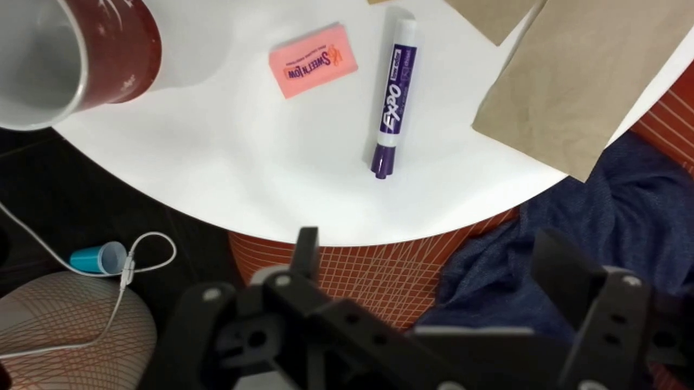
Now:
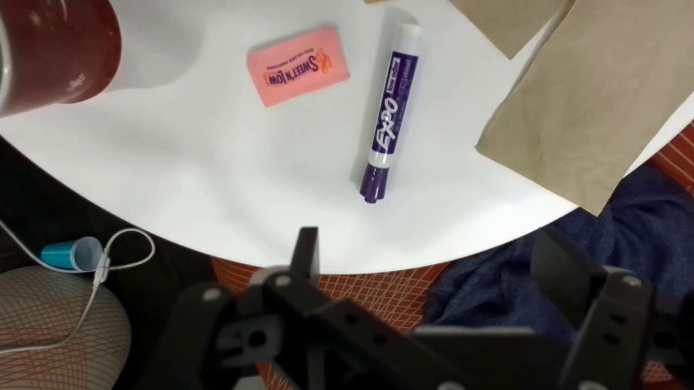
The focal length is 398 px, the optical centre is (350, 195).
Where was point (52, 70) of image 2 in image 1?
[113, 72]
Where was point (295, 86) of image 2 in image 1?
[310, 79]
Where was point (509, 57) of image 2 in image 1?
[497, 44]
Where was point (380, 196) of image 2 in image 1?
[389, 172]
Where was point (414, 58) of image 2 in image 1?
[413, 49]
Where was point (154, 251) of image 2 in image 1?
[176, 253]
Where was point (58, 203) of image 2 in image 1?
[84, 210]
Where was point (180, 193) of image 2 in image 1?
[213, 178]
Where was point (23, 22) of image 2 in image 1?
[94, 33]
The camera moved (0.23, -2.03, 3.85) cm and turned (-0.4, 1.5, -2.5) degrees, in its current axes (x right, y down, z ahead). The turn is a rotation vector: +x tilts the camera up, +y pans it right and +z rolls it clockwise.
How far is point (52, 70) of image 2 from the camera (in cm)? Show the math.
In image 1: (113, 72)
Lens distortion: small
Without the rotation = (113, 72) rotated by (0.4, -1.5, 2.5) degrees = (104, 56)
Disparity in x = 104 - 52 = 52 px
Pixels from centre = 104 - 350 = -246 px
Depth = (focal length · move right - pixels from centre · move ahead) / disparity = (398 · 0.23 - (-246) · 3.85) / 52 = (91.54 - (-947.1)) / 52 = 1038.64 / 52 = 20.0 cm
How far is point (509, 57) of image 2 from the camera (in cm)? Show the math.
In image 1: (497, 44)
Lens distortion: small
Without the rotation = (497, 44) rotated by (0.4, -1.5, 2.5) degrees = (492, 49)
Disparity in x = 492 - 509 = -17 px
Pixels from centre = 492 - 350 = 142 px
Depth = (focal length · move right - pixels from centre · move ahead) / disparity = (398 · 0.23 - 142 · 3.85) / (-17) = (91.54 - 546.7) / (-17) = -455.16 / (-17) = 26.8 cm
